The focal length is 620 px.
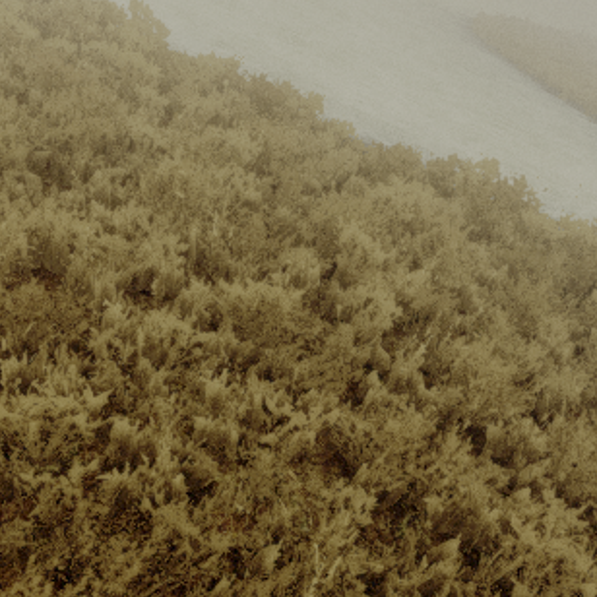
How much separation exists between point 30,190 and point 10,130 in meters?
0.52

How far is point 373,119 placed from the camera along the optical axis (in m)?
11.2

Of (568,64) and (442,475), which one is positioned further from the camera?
(568,64)

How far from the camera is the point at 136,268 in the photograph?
16.0 ft

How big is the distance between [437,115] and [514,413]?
31.7 feet

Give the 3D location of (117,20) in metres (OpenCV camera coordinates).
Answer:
(-2.59, -4.07, 9.01)

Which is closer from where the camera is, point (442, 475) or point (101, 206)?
point (442, 475)

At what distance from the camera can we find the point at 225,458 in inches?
169

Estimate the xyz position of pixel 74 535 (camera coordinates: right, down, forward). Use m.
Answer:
(-1.05, 1.12, 3.34)

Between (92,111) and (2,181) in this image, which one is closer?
(2,181)

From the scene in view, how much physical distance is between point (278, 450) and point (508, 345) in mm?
2473

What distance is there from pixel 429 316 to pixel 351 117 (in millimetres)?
5720

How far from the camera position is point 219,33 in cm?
1236

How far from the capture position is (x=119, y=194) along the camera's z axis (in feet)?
18.3

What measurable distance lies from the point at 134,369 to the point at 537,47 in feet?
80.1

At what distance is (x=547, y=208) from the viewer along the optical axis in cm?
1047

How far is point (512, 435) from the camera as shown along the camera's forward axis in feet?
16.2

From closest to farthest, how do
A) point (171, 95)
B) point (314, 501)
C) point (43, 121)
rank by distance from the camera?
point (314, 501) → point (43, 121) → point (171, 95)

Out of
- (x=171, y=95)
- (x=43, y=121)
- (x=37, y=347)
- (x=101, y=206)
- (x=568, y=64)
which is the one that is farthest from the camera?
(x=568, y=64)

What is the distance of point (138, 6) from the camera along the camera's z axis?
375 inches

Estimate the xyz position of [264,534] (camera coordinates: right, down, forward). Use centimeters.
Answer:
(-16, 132, 378)

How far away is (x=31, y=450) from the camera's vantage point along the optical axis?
3723mm
